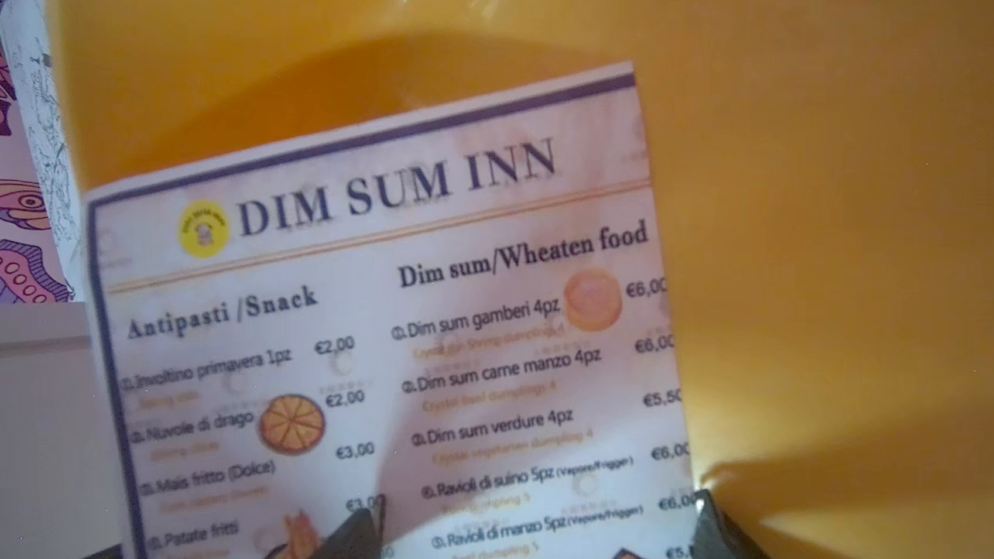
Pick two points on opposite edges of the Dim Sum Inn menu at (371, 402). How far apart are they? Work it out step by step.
Physical size ≈ 13.9 cm
Edges: (117, 436), (675, 363)
Apparent size = √((675 - 117)² + (436 - 363)²) = 563 px
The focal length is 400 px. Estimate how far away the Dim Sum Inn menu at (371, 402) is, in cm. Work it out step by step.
Depth = focal length · physical size / apparent size = 400 · 13.9 / 563 = 9.9 cm
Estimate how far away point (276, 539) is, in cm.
9.9
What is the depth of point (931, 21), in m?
0.062
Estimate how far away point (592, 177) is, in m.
0.090
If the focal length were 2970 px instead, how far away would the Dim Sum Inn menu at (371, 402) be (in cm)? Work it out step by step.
Depth = focal length · physical size / apparent size = 2970 · 13.9 / 563 = 73.3 cm
